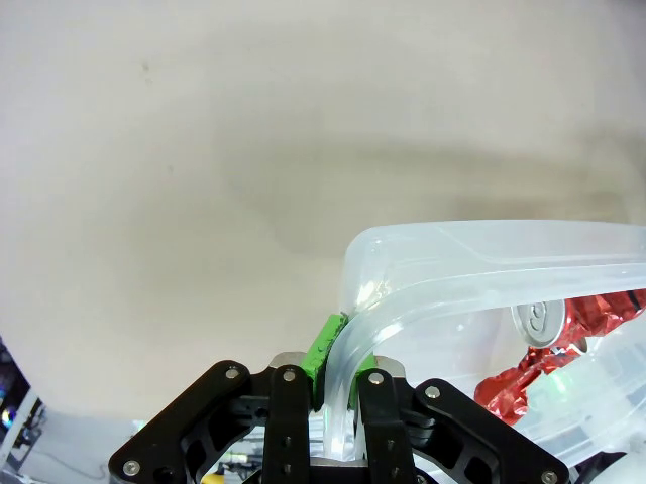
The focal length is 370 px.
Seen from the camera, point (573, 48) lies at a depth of 261 mm.
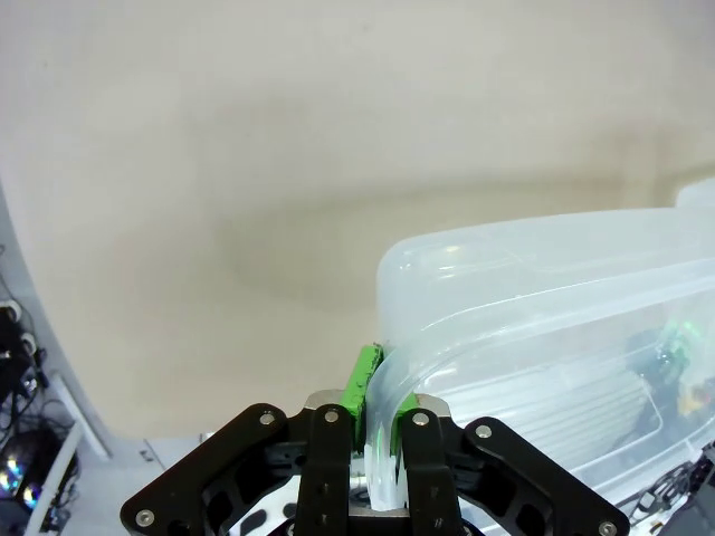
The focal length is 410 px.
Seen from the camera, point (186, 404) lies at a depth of 365 mm.
